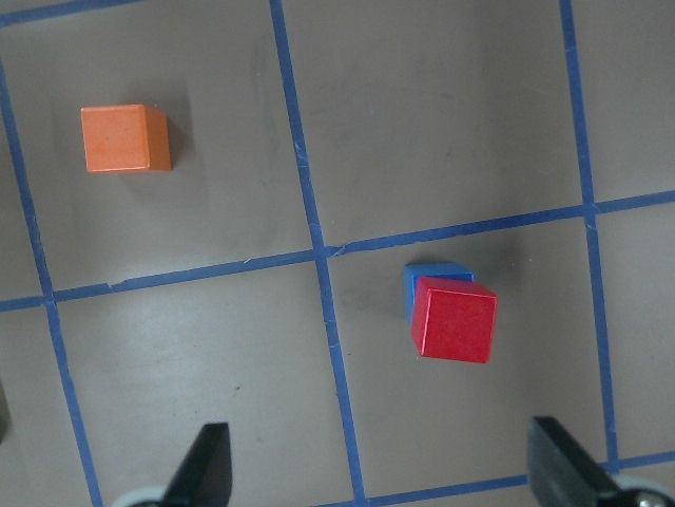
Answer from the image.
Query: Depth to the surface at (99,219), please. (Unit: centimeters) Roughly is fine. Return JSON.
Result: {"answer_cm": 43}
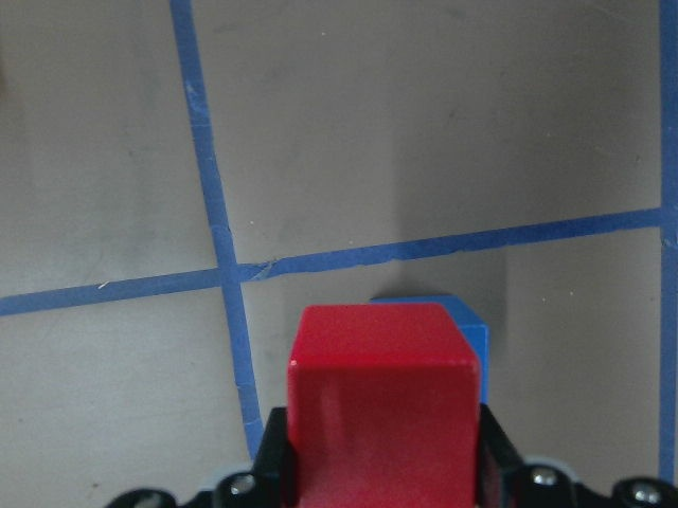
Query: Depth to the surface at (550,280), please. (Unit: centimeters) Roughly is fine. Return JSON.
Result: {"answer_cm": 27}
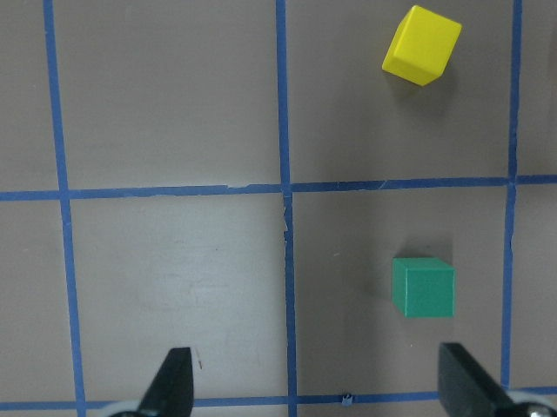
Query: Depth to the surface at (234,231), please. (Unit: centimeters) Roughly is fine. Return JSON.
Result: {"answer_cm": 44}
